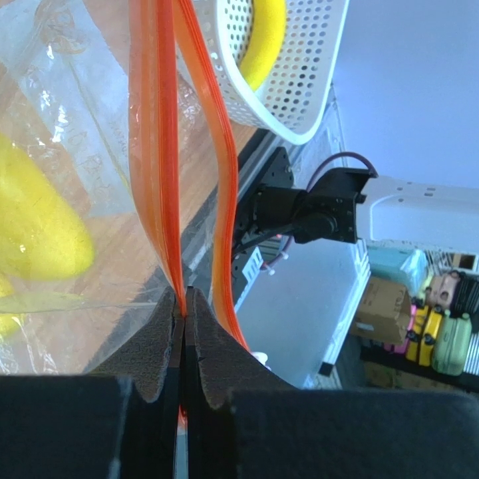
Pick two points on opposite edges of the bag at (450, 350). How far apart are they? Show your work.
True size ≈ 48.9 cm
Edges: (445, 374), (459, 318)
Size in pixels = sqrt((459 - 445)^2 + (374 - 318)^2) = 58 px
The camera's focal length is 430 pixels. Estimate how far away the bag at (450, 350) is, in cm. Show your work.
Depth = focal length * true size / size in pixels = 430 * 48.9 / 58 = 362.5 cm
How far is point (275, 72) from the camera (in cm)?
54.6
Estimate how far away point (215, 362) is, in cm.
8.3
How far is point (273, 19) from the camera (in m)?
0.499
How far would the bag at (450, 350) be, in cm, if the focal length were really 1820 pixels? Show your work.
Depth = focal length * true size / size in pixels = 1820 * 48.9 / 58 = 1534.4 cm
